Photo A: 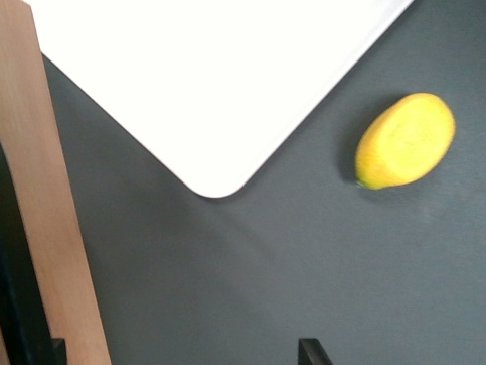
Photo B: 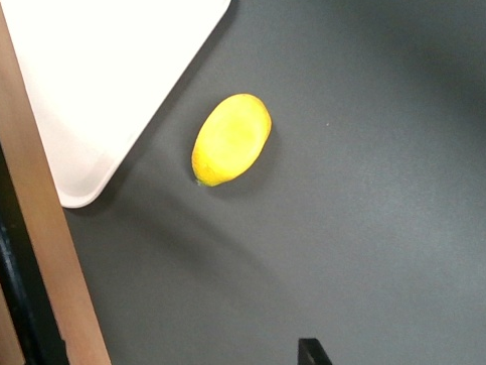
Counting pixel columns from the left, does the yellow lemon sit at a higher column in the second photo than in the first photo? no
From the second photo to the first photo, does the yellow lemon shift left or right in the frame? right
